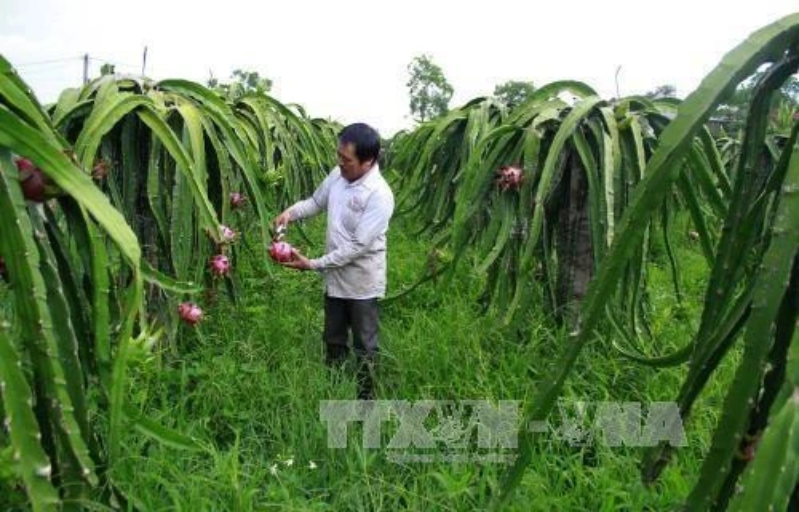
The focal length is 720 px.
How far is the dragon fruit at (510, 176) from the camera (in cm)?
228.7
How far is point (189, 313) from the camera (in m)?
2.028
